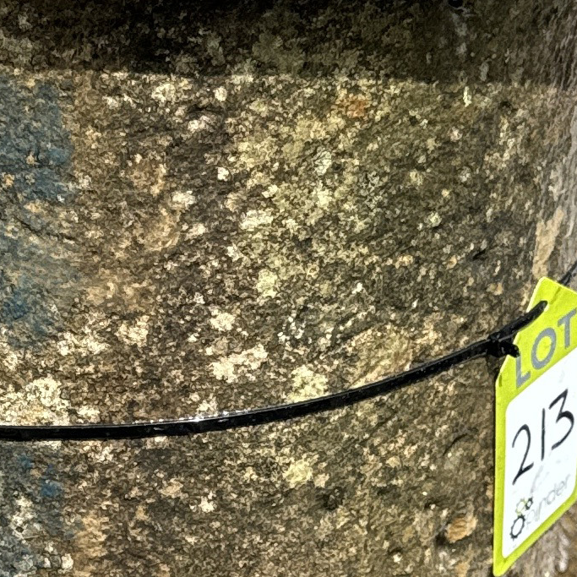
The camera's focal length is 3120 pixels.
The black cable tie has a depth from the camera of 1064 mm.
